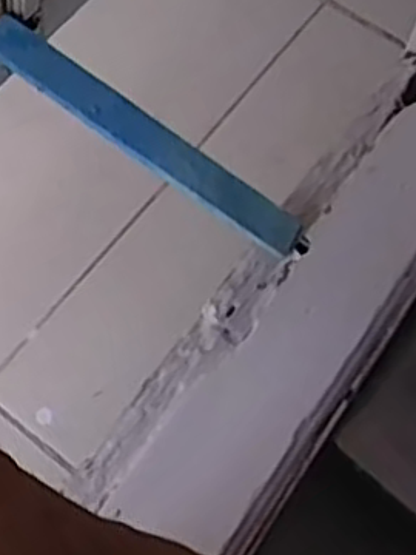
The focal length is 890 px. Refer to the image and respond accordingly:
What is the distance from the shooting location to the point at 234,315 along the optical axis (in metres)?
0.65

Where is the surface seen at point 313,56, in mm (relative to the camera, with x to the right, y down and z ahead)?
(126, -261, 1039)

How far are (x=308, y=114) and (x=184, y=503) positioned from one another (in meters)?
0.51

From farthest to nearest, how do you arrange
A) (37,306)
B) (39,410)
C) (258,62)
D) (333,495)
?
(258,62)
(37,306)
(39,410)
(333,495)

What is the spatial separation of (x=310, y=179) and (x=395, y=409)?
12.23 inches

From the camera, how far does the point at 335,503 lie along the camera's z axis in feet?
2.57

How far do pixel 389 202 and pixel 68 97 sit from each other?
253 mm

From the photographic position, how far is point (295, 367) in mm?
620

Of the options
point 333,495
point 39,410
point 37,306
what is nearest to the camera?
point 333,495

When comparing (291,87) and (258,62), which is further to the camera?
(258,62)

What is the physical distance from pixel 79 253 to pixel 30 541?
2.230ft

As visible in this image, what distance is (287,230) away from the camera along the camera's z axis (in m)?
0.65

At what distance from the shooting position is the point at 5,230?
96.9 cm

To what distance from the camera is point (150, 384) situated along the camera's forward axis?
62.2 centimetres

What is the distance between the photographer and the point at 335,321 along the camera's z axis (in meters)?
0.64

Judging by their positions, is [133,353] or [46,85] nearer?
[46,85]

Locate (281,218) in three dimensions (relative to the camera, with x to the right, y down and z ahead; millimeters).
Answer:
(52, -43, 646)

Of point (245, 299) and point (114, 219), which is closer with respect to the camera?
point (245, 299)

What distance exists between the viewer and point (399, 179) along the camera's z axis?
68.6cm

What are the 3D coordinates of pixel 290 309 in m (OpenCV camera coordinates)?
(0.057, 0.021, 0.640)

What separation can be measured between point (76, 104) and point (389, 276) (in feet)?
0.84

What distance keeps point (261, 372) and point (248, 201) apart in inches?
4.73

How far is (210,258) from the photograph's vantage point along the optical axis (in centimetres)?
88.8
